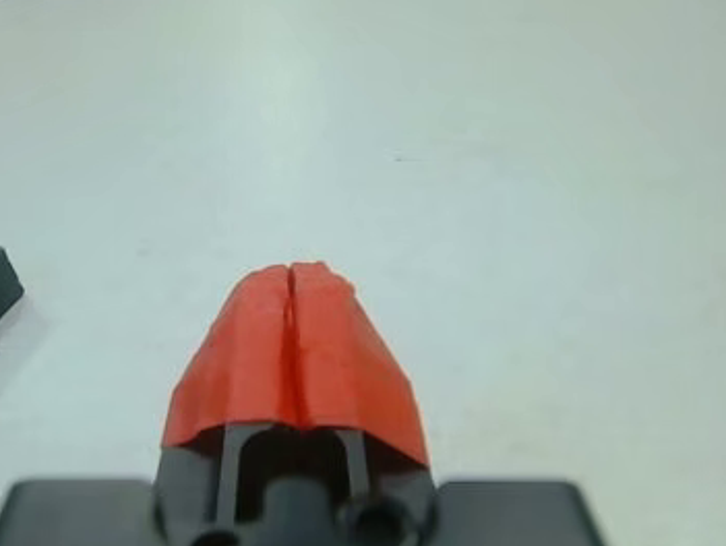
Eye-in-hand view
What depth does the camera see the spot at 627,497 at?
143 mm
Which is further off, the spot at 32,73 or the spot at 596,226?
The spot at 32,73
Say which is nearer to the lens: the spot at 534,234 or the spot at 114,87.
The spot at 534,234
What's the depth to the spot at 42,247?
258 mm
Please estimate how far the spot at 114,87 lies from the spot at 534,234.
339 mm
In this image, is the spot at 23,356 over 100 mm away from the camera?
Yes
